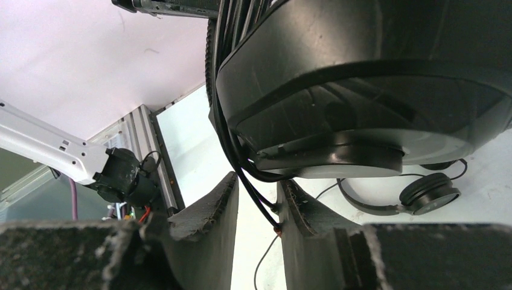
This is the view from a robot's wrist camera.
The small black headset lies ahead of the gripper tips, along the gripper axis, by 8.1 centimetres.
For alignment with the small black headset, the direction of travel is right.
